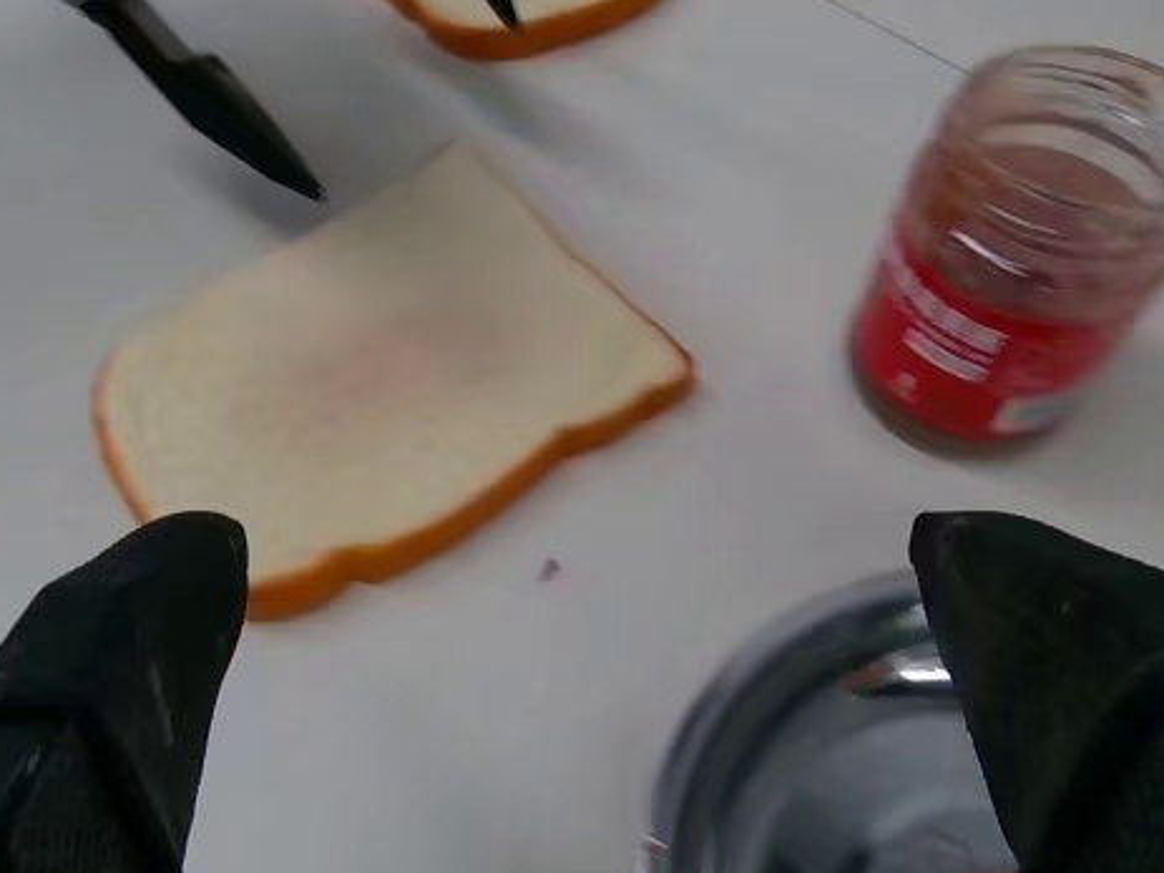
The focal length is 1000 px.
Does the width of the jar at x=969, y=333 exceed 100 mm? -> no
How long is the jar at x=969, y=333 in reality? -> 94 mm
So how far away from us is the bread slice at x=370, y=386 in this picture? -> 256 mm
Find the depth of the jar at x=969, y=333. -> 224 mm
